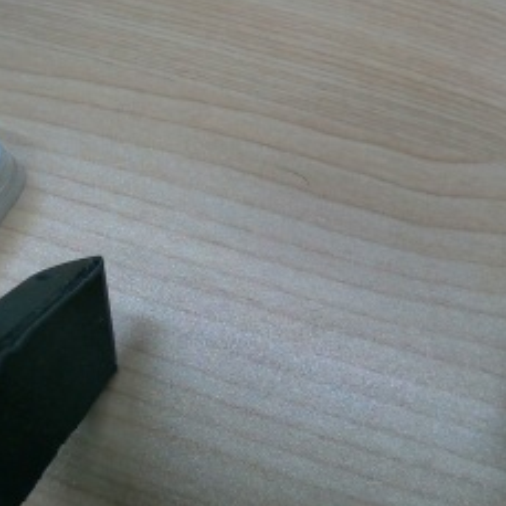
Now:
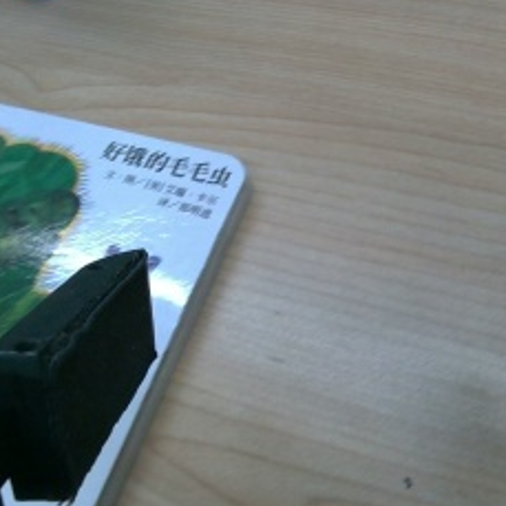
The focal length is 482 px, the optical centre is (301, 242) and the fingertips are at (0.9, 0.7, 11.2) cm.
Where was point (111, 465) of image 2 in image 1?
out of view
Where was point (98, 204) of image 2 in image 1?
out of view
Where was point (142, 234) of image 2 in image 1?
out of view
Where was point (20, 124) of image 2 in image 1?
out of view
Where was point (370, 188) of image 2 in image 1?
[197, 194]
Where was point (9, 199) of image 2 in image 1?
out of view
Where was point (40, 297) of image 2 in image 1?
out of view
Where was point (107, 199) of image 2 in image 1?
out of view
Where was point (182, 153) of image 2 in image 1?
out of view
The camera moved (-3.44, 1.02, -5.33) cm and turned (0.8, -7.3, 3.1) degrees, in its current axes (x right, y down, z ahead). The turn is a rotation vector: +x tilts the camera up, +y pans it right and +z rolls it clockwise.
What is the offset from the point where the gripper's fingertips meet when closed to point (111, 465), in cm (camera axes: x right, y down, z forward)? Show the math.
Match in image 1: out of view, so can't triangulate
Depth by eye ~ 12.8 cm
Right of the camera = (x - centre x) * depth / focal length = (111 - 301) * 12.8 / 482 = -5.0 cm
Down from the camera = (y - centre y) * depth / focal length = (465 - 242) * 12.8 / 482 = 5.9 cm
From the fingertips = (right, down, depth) - fingertips = (-5.0, 5.9, 12.8) - (0.9, 0.7, 11.2) = (-5.9, 5.2, 1.6) cm
Between the fingers? no
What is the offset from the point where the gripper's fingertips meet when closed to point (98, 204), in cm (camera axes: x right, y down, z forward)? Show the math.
Match in image 1: out of view, so can't triangulate
Depth by eye ~ 16.7 cm
Right of the camera = (x - centre x) * depth / focal length = (98 - 301) * 16.7 / 482 = -7.0 cm
Down from the camera = (y - centre y) * depth / focal length = (204 - 242) * 16.7 / 482 = -1.3 cm
From the fingertips = (right, down, depth) - fingertips = (-7.0, -1.3, 16.7) - (0.9, 0.7, 11.2) = (-7.9, -2.0, 5.5) cm
Between the fingers? no
